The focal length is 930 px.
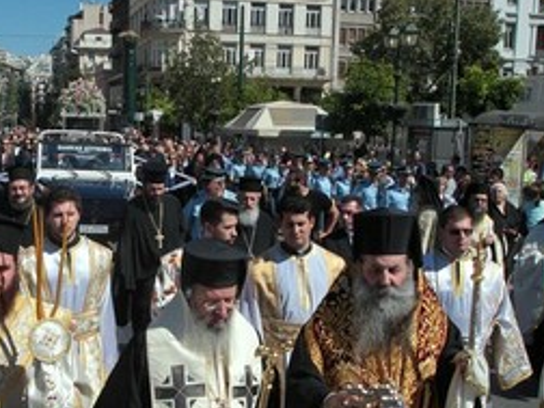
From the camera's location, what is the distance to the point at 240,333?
12.3 feet

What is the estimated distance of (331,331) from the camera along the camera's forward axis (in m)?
4.01

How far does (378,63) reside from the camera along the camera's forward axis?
4473 centimetres

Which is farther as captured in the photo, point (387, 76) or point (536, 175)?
point (387, 76)

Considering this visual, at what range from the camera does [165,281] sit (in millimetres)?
6267

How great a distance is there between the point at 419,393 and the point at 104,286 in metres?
2.78

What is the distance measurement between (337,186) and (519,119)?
8811 mm

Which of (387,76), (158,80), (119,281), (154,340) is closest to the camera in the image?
(154,340)

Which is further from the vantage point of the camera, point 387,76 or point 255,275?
point 387,76

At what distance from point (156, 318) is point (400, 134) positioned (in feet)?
122

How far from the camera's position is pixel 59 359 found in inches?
134

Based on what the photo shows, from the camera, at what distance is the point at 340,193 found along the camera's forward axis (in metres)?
16.6

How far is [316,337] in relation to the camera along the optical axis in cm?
404

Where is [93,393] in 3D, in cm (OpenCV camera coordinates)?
(-77, 83, 396)

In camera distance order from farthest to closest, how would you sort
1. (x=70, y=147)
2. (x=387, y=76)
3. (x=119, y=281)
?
(x=387, y=76) → (x=70, y=147) → (x=119, y=281)

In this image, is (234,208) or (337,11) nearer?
(234,208)

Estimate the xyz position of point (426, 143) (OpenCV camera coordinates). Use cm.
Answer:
(447, -176, 2827)

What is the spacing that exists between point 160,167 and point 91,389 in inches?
207

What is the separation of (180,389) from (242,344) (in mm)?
329

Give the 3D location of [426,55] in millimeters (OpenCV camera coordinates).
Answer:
(7045, -6889, 44782)

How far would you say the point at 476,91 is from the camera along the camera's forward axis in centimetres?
4502

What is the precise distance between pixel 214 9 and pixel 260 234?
69.8 meters

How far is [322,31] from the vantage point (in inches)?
3081
